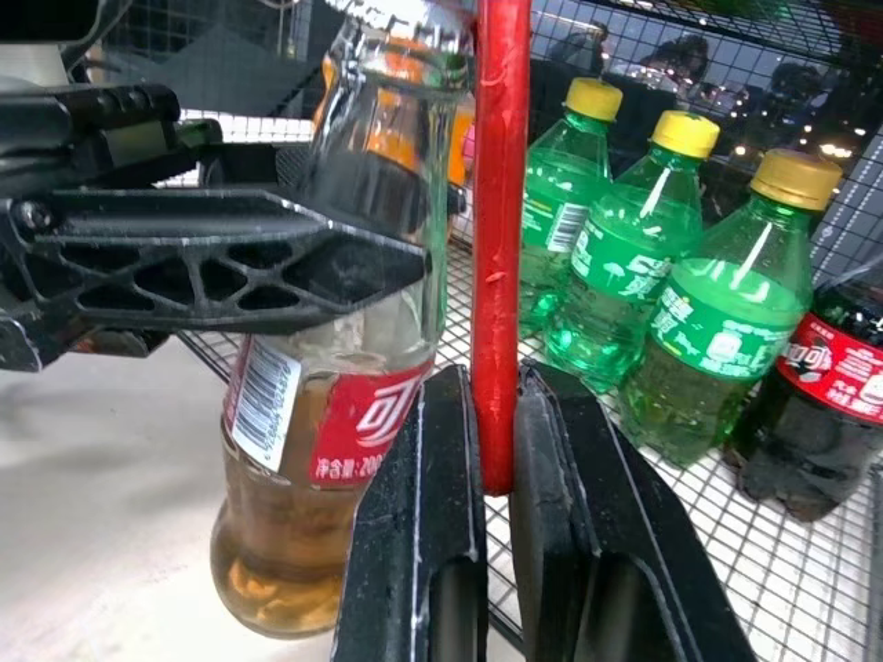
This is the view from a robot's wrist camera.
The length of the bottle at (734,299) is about 16.0 cm.
